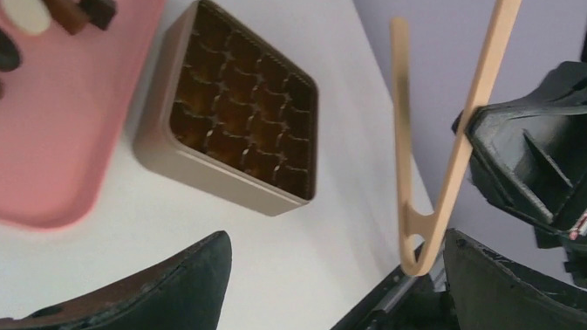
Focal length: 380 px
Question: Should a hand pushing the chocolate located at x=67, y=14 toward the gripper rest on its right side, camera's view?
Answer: No.

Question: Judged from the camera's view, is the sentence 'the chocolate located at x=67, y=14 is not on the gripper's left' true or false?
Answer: False.

